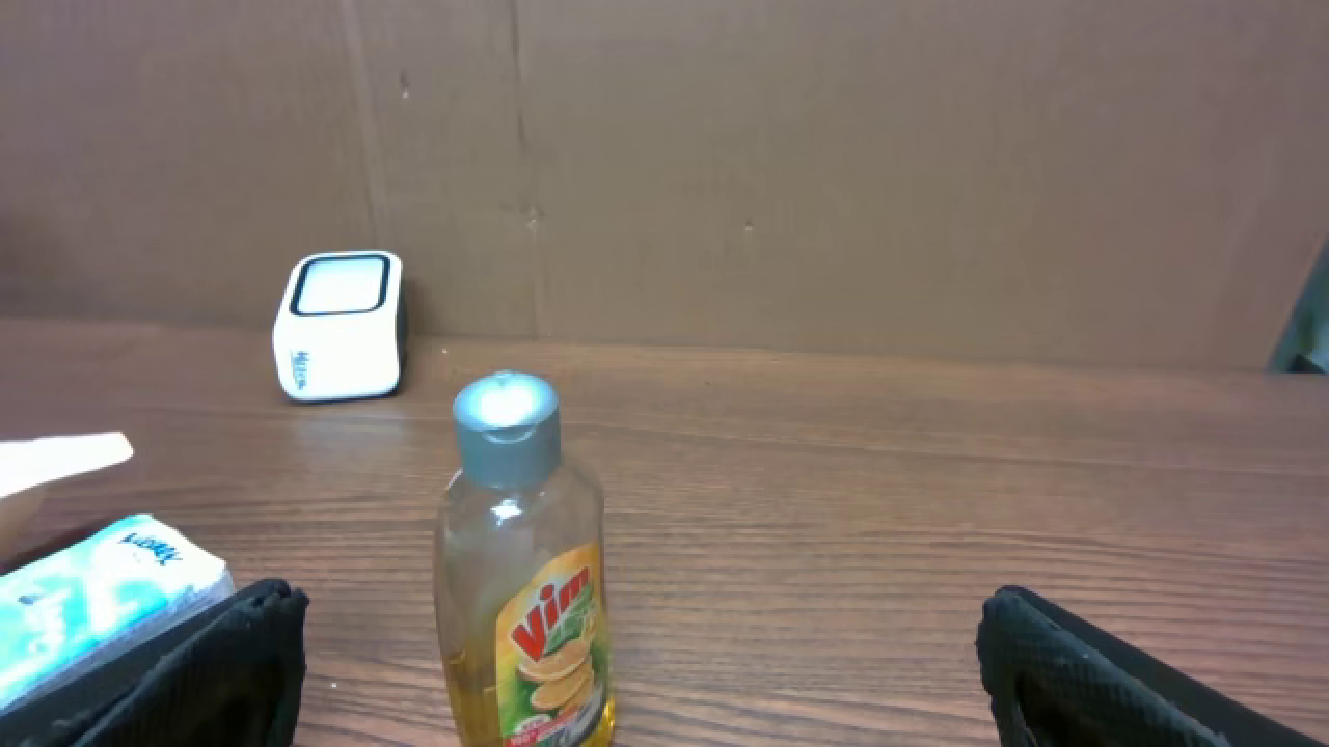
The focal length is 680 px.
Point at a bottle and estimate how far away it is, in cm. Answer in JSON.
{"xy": [520, 567], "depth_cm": 20.5}
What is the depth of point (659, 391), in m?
0.55
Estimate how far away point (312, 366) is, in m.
0.51
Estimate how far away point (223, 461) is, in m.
0.45
